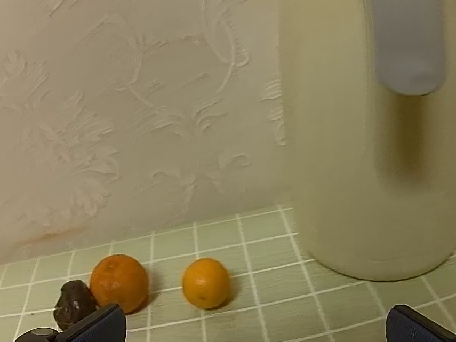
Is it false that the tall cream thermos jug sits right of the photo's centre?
no
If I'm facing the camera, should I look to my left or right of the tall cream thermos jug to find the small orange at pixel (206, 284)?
right
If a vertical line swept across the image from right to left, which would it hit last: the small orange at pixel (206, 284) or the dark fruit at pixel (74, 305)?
the dark fruit
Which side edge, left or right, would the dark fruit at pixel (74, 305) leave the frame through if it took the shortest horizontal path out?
left
